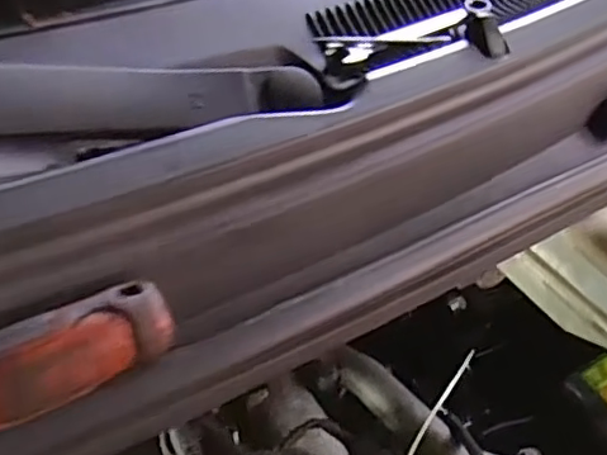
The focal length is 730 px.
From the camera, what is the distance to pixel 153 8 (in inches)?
14.97

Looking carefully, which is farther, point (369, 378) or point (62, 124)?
point (369, 378)

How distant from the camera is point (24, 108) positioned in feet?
1.032

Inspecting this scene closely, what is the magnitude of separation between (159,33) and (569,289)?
0.299m

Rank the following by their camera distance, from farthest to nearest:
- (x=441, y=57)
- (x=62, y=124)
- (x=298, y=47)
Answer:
(x=298, y=47), (x=441, y=57), (x=62, y=124)

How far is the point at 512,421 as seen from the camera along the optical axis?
719 millimetres

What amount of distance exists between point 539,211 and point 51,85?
0.815 ft

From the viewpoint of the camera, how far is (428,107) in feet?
1.161

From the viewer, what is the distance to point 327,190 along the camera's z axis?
1.077ft

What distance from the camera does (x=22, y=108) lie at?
0.314 metres

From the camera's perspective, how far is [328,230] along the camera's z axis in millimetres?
331

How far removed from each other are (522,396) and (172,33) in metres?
0.517

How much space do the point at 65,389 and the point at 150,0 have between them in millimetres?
221

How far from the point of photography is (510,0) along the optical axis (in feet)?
1.584

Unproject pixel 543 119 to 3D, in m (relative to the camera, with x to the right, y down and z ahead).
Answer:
(0.131, -0.059, 0.393)

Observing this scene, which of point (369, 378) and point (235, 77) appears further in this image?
point (369, 378)

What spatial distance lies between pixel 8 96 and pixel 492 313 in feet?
1.805

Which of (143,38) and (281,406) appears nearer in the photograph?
(143,38)

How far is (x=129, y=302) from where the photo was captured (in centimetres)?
25.5

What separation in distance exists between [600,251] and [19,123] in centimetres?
33.6

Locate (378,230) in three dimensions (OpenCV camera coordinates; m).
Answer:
(0.036, 0.001, 0.345)

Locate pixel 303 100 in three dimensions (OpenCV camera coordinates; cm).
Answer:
(0.0, -6.5, 36.8)

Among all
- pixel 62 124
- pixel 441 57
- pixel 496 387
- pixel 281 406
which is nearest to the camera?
pixel 62 124
